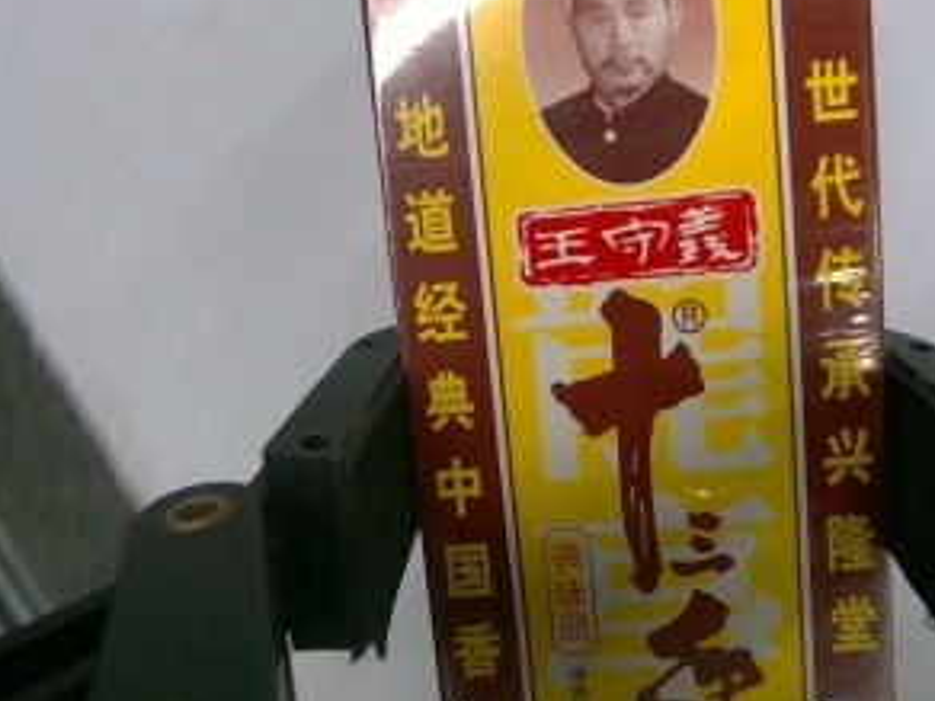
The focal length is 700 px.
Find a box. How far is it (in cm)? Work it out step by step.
Pixel: (626, 91)
Opposite edges: (405, 339), (879, 322)
Size in pixels = sqrt((879 - 405)^2 + (339 - 322)^2) = 474 px
Physical size ≈ 5.2 cm
Depth = focal length * physical size / size in pixels = 700 * 5.2 / 474 = 7.7 cm
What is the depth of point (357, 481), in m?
0.064
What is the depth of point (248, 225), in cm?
16.3
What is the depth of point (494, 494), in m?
0.078
